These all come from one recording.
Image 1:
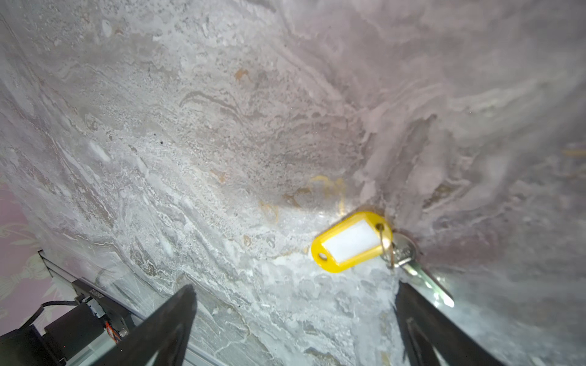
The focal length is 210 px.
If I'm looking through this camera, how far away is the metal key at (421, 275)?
10.0 centimetres

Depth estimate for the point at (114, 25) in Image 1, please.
14.0 centimetres

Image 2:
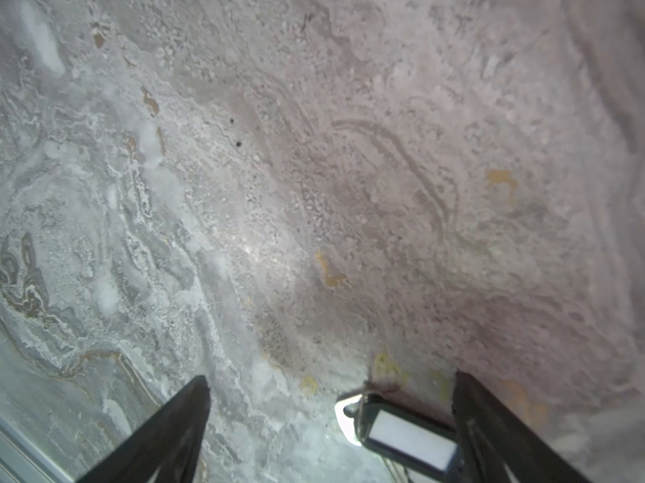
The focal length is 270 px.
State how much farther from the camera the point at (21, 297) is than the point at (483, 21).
8.7 centimetres

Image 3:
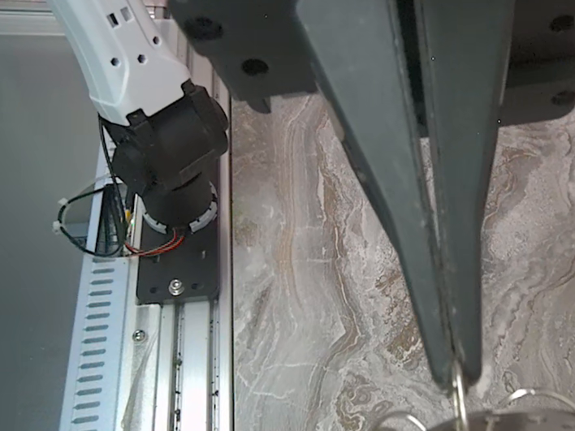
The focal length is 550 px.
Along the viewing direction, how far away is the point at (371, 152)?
11.0 centimetres

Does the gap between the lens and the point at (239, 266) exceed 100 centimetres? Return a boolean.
false

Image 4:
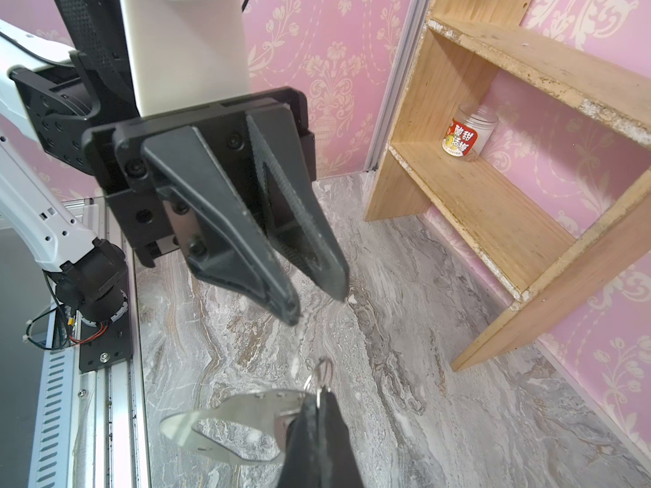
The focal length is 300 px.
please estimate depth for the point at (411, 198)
80.2 centimetres

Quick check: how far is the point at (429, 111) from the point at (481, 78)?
11.7 centimetres

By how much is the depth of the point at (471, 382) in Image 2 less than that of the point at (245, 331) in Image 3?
45.2 centimetres

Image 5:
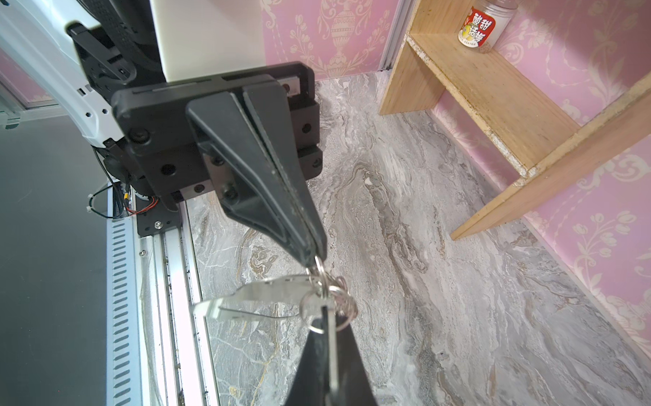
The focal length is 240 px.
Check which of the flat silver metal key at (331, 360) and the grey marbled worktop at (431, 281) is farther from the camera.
the grey marbled worktop

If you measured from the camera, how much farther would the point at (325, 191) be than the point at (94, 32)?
35.3 centimetres

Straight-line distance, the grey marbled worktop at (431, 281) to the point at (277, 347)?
30.3 centimetres

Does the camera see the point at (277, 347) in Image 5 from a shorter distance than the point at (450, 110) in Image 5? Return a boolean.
true

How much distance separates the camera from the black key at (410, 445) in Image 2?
10.7 centimetres

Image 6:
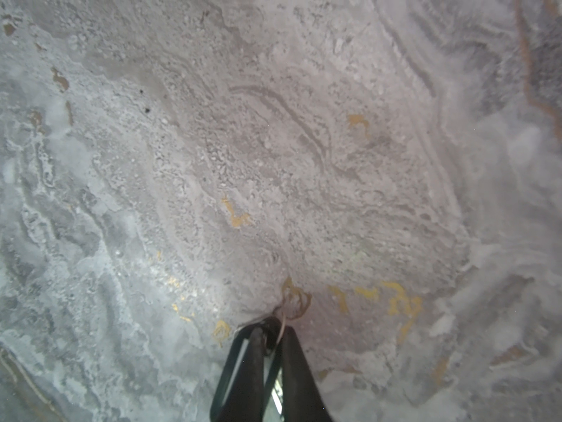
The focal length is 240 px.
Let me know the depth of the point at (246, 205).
10.1 centimetres

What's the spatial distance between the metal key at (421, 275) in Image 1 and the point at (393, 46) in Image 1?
9.6 centimetres

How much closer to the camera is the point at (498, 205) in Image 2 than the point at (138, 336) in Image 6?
2.2 centimetres

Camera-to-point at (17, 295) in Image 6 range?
10.5 centimetres

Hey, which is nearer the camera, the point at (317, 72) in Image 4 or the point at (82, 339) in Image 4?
the point at (82, 339) in Image 4

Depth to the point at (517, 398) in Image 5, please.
40.1 centimetres

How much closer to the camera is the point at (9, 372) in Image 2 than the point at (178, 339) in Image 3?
35.5 centimetres

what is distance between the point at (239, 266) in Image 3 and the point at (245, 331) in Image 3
6.7 centimetres

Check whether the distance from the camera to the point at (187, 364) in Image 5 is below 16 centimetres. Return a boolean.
false

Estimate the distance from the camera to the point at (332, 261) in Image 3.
57.0 centimetres

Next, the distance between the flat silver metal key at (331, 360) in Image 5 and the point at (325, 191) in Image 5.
48.3 centimetres

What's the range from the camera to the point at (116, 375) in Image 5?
35.3 centimetres

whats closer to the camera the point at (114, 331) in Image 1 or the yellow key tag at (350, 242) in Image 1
the yellow key tag at (350, 242) in Image 1

